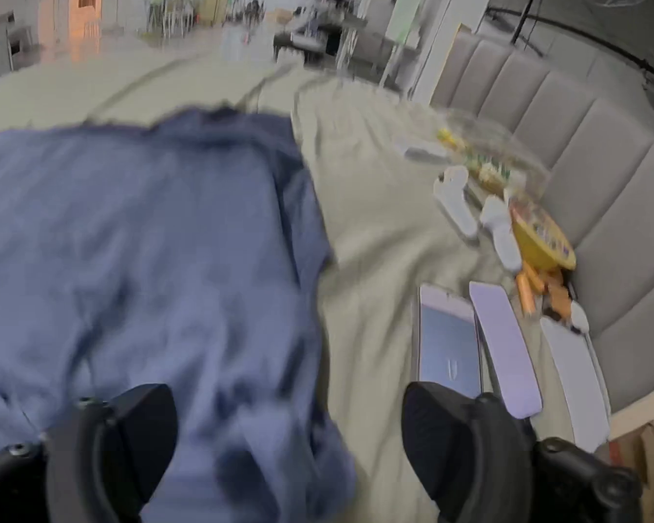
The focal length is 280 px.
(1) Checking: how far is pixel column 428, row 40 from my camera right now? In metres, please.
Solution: 2.519 metres
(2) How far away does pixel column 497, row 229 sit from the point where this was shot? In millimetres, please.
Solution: 389 millimetres
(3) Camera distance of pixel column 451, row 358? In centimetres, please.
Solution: 23.3 centimetres
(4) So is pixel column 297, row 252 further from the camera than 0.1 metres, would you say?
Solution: yes
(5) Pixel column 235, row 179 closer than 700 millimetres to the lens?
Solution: yes
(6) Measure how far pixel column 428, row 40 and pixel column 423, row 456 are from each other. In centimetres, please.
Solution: 384.8 centimetres
